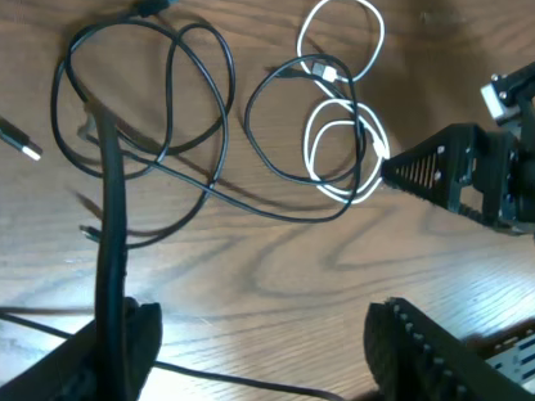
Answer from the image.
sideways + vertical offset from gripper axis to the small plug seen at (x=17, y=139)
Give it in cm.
18.5 centimeters left; 4.1 centimeters down

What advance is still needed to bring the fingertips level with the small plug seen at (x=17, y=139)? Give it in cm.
22.0 centimeters

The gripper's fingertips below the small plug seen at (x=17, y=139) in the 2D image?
yes

